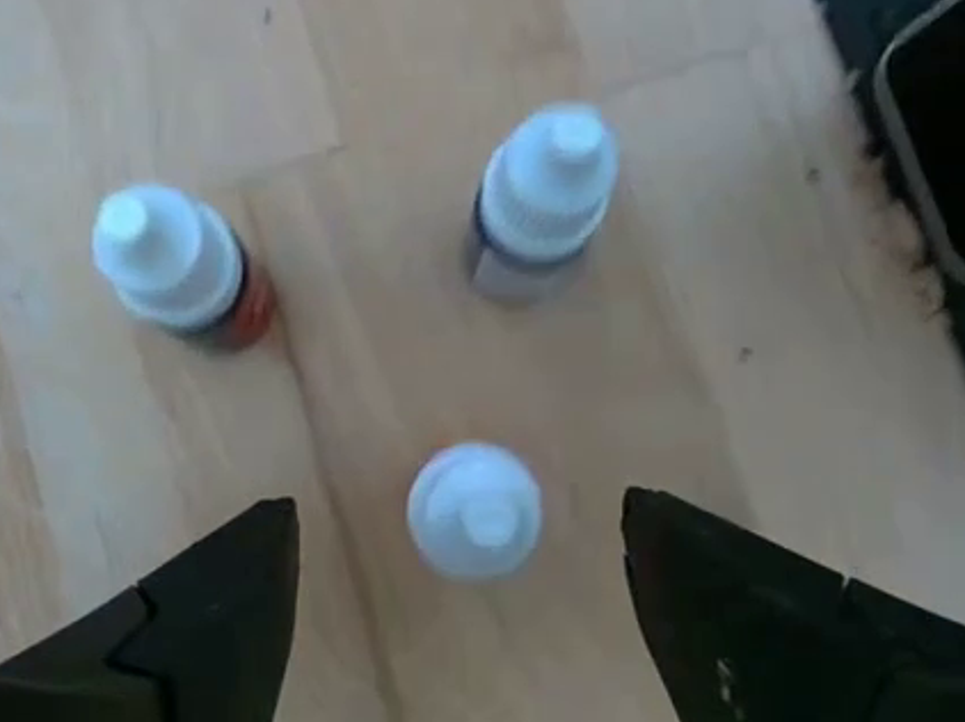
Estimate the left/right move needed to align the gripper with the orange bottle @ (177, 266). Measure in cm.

3.7 cm to the left, more or less.

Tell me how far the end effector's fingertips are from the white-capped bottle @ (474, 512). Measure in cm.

It measures 2.6 cm.

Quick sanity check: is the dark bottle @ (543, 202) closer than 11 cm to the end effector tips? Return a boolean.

true

